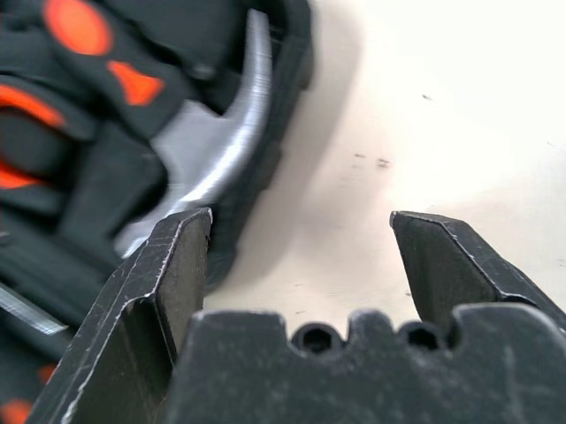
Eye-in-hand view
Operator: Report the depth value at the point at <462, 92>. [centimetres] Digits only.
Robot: 13
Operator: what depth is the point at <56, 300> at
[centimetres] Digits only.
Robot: 14
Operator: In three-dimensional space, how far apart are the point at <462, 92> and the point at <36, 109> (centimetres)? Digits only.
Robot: 17
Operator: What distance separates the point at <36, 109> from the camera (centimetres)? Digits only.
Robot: 15
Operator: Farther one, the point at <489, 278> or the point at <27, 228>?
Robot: point at <27, 228>
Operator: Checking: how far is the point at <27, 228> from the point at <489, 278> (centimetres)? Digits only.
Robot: 17
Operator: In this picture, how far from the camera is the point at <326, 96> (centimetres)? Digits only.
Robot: 14
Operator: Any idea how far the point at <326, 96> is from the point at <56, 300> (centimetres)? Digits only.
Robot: 14
